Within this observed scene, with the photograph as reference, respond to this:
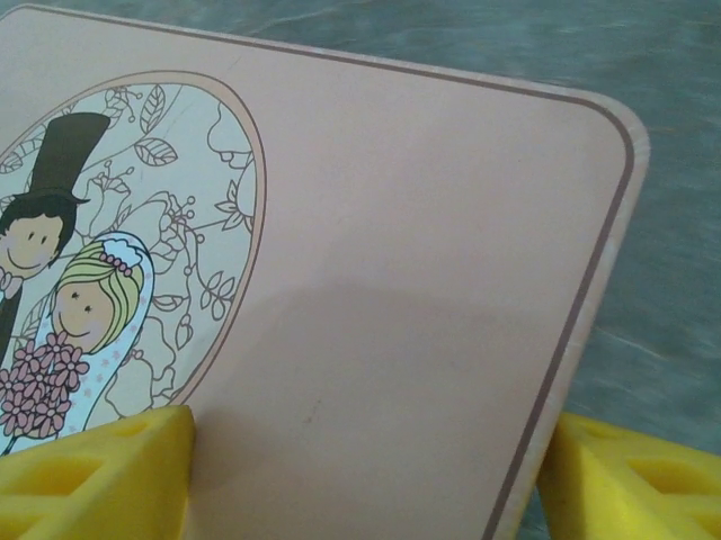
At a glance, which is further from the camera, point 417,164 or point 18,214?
point 18,214

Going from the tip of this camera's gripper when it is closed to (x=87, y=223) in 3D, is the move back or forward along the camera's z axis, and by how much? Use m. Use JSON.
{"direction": "forward", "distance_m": 0.028}

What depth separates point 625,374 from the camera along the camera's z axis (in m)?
0.146

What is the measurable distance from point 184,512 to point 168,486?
0.011 metres

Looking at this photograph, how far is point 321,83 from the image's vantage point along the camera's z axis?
0.112 metres

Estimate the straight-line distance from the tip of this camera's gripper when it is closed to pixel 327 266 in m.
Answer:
0.036

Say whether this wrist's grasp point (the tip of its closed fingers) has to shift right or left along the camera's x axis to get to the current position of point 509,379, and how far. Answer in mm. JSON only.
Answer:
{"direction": "right", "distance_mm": 25}

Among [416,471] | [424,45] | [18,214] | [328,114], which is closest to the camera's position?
[416,471]

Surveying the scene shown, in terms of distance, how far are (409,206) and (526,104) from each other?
3.3 centimetres

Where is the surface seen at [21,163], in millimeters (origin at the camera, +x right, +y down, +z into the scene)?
(-110, -33, 139)

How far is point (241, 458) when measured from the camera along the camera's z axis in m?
0.087

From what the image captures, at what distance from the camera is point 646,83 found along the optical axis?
177 millimetres

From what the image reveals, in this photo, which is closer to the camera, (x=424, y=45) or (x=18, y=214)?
(x=18, y=214)

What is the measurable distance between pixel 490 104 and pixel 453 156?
15 millimetres

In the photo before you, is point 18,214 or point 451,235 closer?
point 451,235

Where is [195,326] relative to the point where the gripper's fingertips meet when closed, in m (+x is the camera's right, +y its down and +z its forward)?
(-0.039, -0.022, 0.006)

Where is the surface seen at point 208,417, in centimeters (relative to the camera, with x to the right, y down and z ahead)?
(-3.3, 3.2, 9.2)

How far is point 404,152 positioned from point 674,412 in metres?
0.122

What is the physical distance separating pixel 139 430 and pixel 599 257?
90 mm

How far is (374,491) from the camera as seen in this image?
0.078 meters

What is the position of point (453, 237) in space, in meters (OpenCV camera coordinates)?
(0.017, -0.006, 0.087)

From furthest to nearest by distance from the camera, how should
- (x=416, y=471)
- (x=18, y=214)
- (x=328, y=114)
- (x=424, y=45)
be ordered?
(x=424, y=45), (x=18, y=214), (x=328, y=114), (x=416, y=471)

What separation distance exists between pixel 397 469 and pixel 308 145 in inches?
2.90

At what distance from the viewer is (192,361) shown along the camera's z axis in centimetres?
9.7

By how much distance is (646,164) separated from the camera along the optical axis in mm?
82

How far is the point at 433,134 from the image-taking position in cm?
9.7

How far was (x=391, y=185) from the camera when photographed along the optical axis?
0.095 m
